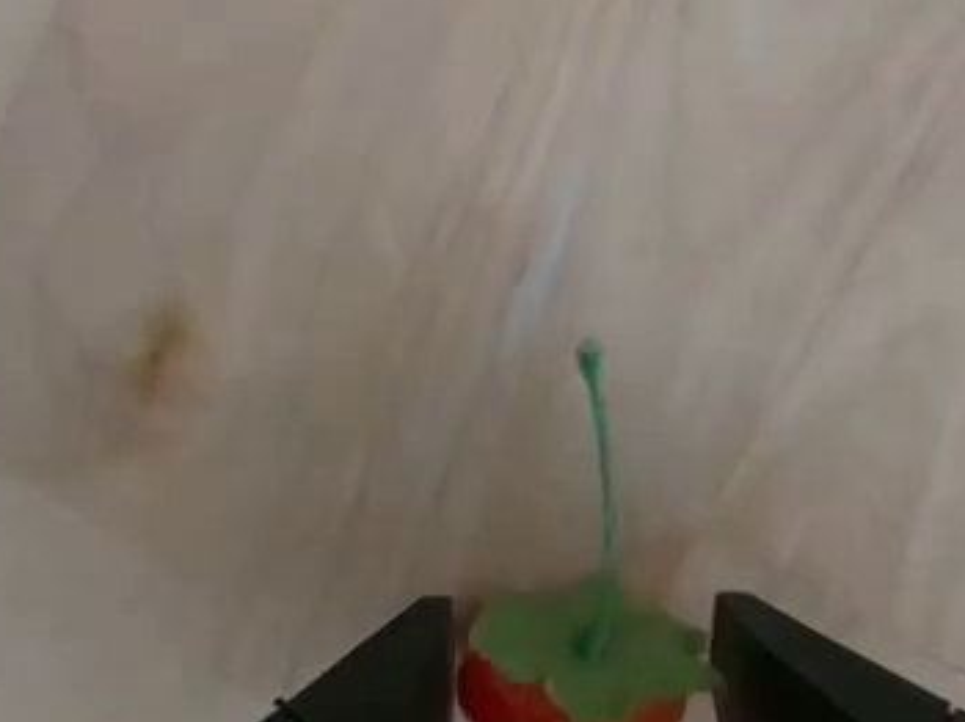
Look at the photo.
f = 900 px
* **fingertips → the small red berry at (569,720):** 1.1 centimetres
